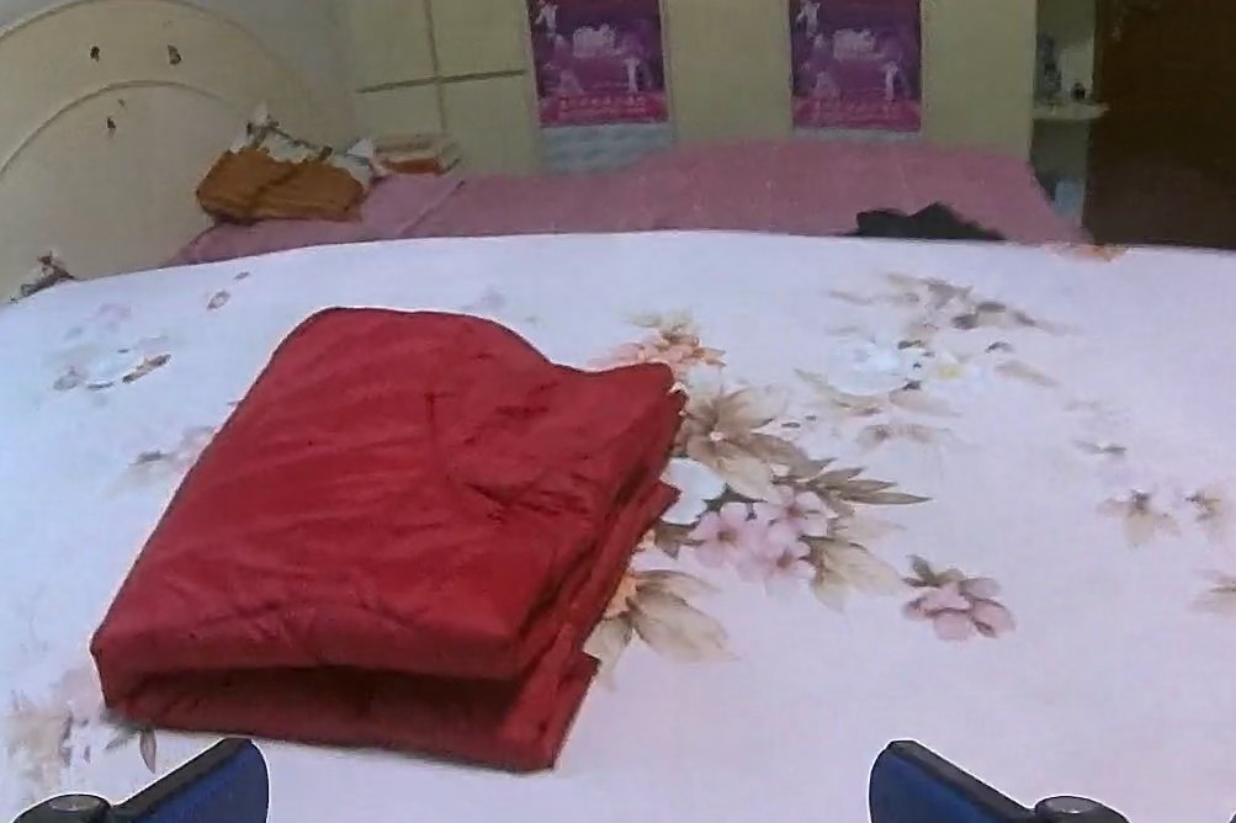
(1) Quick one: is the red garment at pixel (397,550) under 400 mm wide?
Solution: yes
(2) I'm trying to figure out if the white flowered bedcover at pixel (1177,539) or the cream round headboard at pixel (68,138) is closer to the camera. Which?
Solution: the white flowered bedcover
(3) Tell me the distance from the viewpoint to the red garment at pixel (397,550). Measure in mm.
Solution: approximately 379 mm
